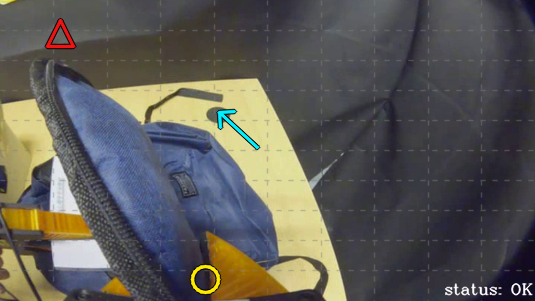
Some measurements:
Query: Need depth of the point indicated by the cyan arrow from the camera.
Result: 58.9cm
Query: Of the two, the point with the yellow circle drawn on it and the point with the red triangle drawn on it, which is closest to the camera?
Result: the point with the yellow circle drawn on it
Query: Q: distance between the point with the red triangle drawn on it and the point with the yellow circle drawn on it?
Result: 65.2cm
